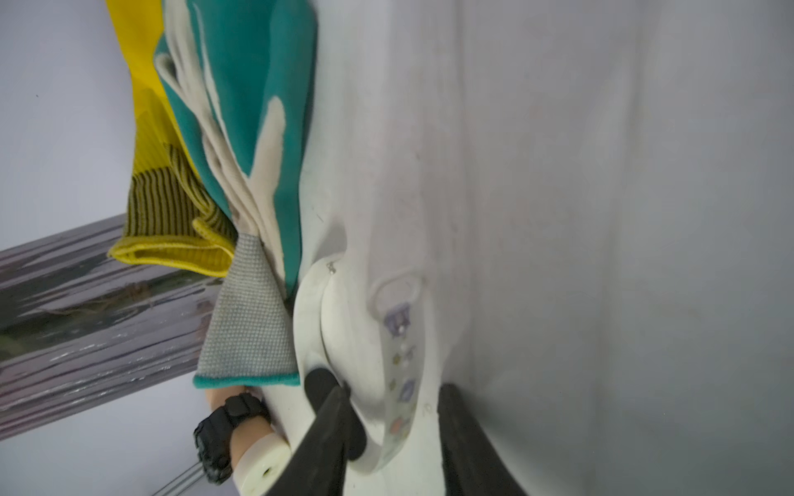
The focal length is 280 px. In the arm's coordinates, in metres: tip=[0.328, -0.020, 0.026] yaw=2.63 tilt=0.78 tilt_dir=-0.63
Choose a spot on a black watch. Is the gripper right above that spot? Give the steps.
Black watch: pixel (244, 407)
Spot straight below the gripper: (415, 381)
Offset right in the picture: about -0.212 m
Offset up in the picture: about -0.176 m
Picture right, in the arm's axes = (cos(yaw), sin(yaw)) = (cos(2.63), sin(2.63)) = (-0.872, 0.490)
Picture up, in the arm's axes = (-sin(yaw), cos(yaw)) = (-0.490, -0.872)
Move = offset right * picture right + offset up * picture up = -0.212 * (-0.872, 0.490) + (-0.176) * (-0.490, -0.872) = (0.271, 0.050) m
New position = tip + move = (0.328, -0.020) + (0.271, 0.050) = (0.599, 0.030) m
Length of the move = sqrt(0.271^2 + 0.050^2) = 0.276 m
Lined up (within 0.02 m)? 0.276 >= 0.02, so no
